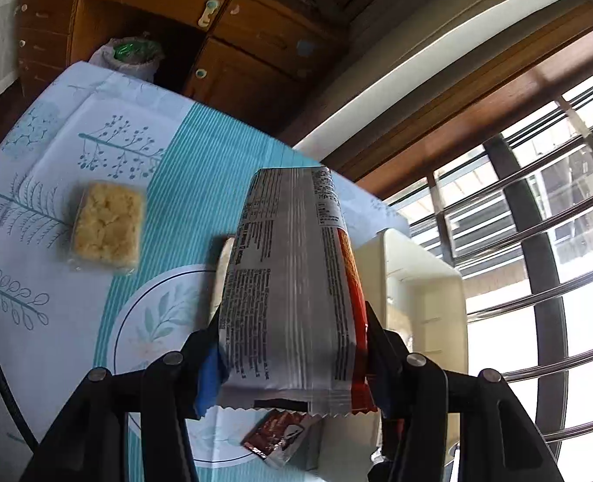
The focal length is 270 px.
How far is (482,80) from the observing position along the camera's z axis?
1.260ft

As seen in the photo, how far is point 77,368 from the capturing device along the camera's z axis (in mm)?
155

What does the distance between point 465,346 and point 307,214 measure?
41.3 cm

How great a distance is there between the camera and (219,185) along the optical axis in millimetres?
308

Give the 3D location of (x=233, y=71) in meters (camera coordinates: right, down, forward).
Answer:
(-0.190, -0.515, 0.680)

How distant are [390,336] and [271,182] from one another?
0.370 feet

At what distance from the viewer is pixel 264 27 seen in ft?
1.803

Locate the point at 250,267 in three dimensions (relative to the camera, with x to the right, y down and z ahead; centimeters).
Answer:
(-1.9, 1.1, 11.1)

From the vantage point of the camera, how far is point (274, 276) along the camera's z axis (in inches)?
4.20

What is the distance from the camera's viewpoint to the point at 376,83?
1.527ft

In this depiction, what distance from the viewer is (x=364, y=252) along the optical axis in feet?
1.087

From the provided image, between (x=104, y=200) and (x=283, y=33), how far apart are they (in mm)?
653

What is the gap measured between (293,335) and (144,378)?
5.2cm

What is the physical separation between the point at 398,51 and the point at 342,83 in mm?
184

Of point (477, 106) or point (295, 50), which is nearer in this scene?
point (477, 106)

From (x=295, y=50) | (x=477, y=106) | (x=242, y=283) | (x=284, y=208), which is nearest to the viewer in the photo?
(x=242, y=283)

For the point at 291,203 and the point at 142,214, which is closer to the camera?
the point at 291,203

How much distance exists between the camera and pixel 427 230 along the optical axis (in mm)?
565

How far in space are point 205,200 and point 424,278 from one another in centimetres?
40.1

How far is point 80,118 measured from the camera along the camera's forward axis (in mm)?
220

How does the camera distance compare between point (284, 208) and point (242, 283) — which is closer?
point (242, 283)

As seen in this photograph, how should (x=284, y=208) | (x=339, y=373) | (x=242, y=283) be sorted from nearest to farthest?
(x=339, y=373)
(x=242, y=283)
(x=284, y=208)

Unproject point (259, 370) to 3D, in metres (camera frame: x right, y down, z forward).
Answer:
(-0.013, 0.046, 0.087)
